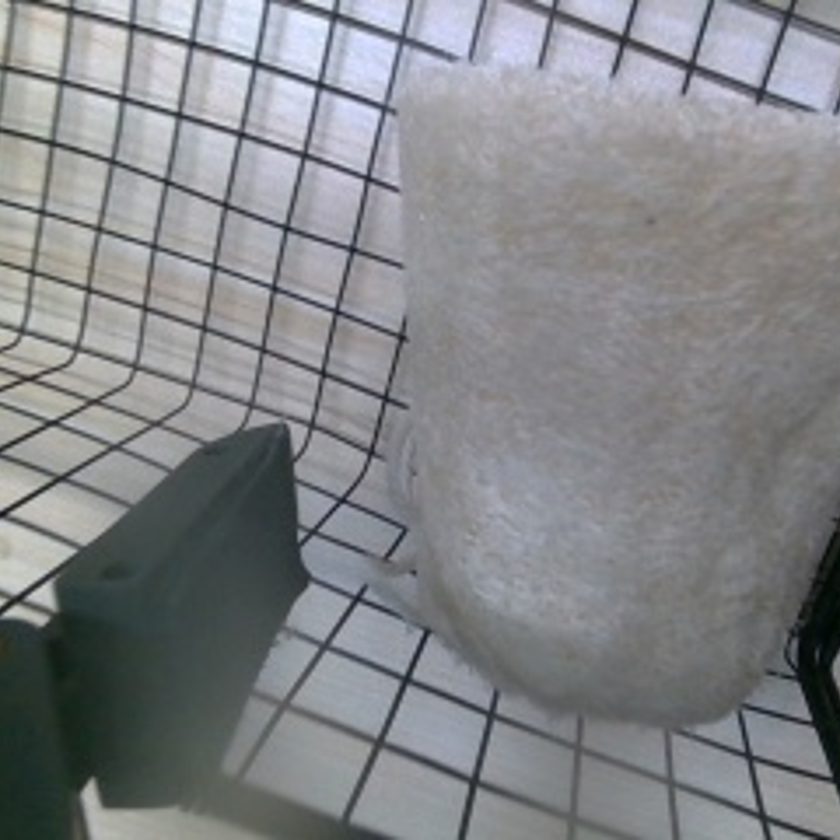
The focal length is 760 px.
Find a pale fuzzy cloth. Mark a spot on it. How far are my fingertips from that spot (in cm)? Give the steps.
Where the fingertips would meet: pixel (573, 463), depth: about 11.2 cm
Pale fuzzy cloth: pixel (670, 250), depth: about 7.2 cm
Forward = object depth - fingertip depth = 7.2 - 11.2 = -4.0 cm
Right of the fingertips: about 0.6 cm
Down from the fingertips: about -2.3 cm
Straight-line distance = sqrt(forward^2 + right^2 + down^2) = sqrt((-4.0)^2 + 0.6^2 + (-2.3)^2) = 4.7 cm
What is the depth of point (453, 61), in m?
0.134
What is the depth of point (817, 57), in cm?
12.5
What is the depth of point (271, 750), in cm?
17.8
